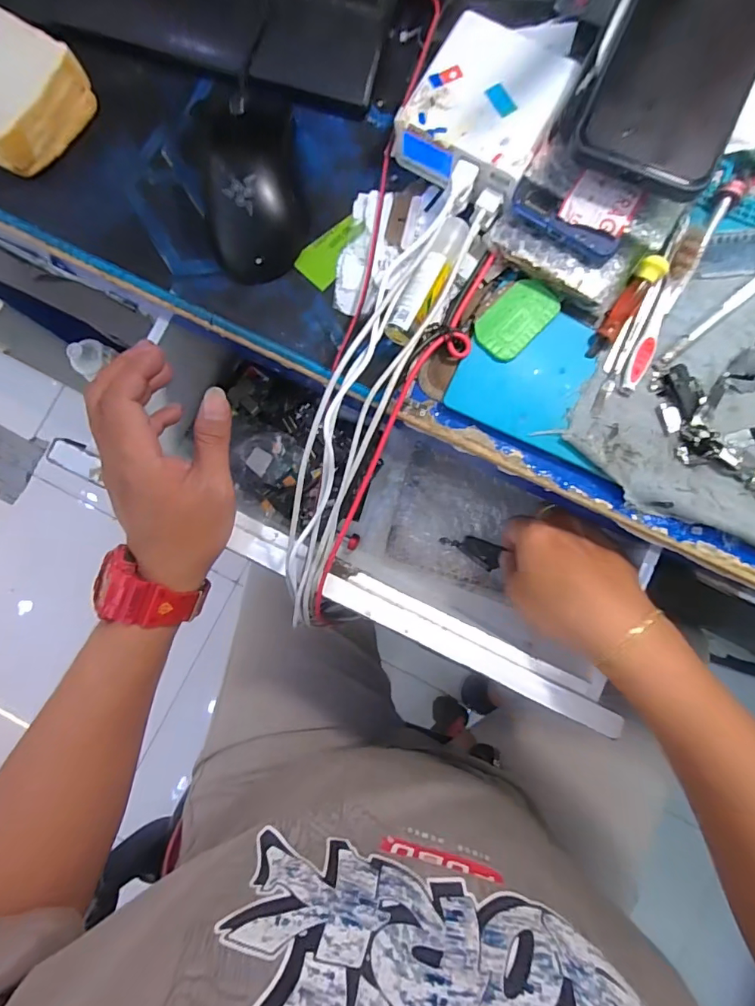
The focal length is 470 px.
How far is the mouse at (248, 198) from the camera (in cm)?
31.7
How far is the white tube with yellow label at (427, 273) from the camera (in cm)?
30.9
